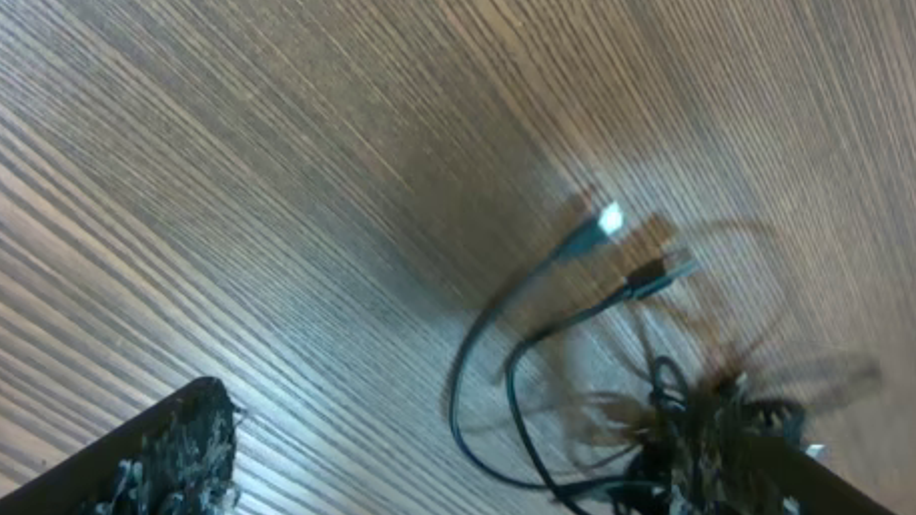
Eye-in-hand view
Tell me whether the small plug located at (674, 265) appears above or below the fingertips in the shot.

Above

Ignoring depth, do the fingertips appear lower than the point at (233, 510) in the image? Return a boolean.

False

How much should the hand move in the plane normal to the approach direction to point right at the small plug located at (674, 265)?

Right 9.2 centimetres, then down 8.1 centimetres

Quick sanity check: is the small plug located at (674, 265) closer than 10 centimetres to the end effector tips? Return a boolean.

False

